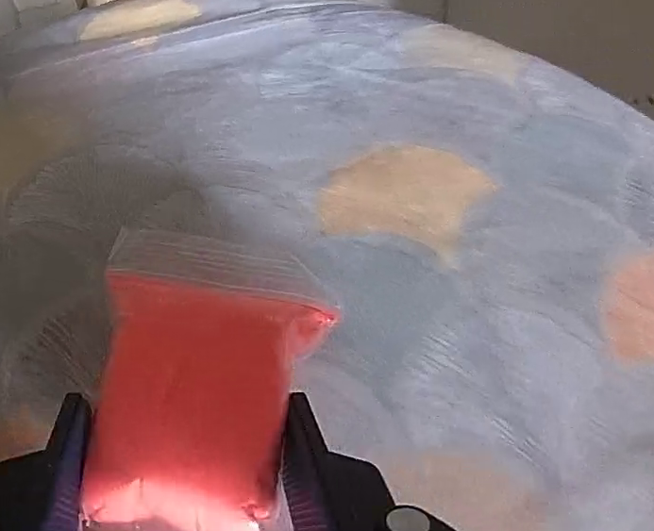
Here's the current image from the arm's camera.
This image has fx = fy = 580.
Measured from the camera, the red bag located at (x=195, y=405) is 4.2 inches away.
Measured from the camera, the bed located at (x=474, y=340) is 5.9 inches away.
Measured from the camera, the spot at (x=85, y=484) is 3.8 inches away.
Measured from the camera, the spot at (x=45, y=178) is 7.1 inches away.
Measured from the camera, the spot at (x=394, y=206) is 7.0 inches away.
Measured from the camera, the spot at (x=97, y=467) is 3.8 inches away.
